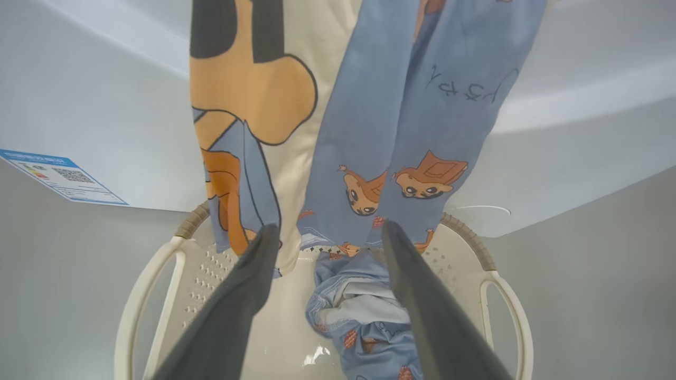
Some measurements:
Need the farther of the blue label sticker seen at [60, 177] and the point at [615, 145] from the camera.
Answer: The blue label sticker seen at [60, 177]
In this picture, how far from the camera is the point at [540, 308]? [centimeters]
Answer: ~38.1 cm
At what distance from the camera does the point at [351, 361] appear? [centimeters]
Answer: ~26.2 cm
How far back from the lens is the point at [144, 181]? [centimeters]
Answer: ~24.4 cm
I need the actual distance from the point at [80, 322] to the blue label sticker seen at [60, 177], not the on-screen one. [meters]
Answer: ~0.155 m
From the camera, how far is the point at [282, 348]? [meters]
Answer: ~0.292 m
